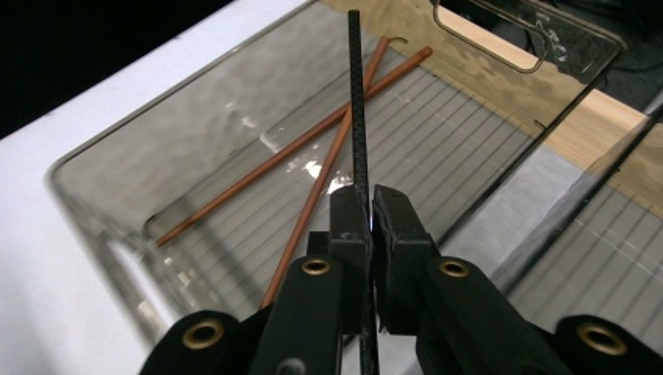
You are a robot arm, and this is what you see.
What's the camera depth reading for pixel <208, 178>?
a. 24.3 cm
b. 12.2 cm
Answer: a. 24.3 cm
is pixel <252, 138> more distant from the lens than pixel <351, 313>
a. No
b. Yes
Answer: b. Yes
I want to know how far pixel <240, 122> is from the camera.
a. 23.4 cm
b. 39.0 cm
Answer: a. 23.4 cm
